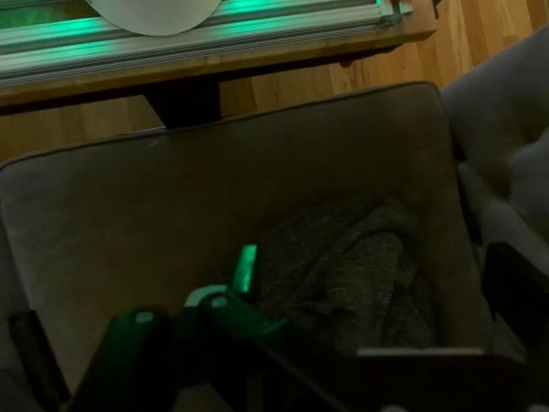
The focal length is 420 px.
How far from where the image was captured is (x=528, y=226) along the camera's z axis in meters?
0.659

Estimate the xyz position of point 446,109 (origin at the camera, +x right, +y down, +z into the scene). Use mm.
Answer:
(333, -187, 799)

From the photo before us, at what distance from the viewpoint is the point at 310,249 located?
1.965ft

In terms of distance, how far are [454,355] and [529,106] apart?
0.631m

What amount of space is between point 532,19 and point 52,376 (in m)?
1.618

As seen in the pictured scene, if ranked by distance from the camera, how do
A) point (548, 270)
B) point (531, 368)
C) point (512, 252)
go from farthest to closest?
point (548, 270)
point (512, 252)
point (531, 368)

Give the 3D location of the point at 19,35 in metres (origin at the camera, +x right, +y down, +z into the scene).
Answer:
(-0.235, -0.158, 0.402)

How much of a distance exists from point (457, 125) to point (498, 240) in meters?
0.224

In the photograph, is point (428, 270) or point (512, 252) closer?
point (512, 252)

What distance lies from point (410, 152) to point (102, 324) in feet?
2.023

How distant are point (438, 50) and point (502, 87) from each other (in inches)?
28.80

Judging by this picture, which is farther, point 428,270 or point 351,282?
point 428,270

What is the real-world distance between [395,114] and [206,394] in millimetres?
598

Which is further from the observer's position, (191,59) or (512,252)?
(191,59)

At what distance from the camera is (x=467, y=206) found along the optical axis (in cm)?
80.0

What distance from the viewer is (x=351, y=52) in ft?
1.606

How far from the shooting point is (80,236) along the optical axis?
0.703m

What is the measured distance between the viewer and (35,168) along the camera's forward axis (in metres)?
0.708

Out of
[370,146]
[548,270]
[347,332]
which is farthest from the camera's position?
[370,146]

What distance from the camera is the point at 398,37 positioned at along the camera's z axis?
471mm

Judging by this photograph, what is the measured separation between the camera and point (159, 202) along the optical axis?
0.712 meters

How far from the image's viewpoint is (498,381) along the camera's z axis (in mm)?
86

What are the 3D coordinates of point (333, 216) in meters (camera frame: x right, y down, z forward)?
(0.089, 0.016, 0.628)
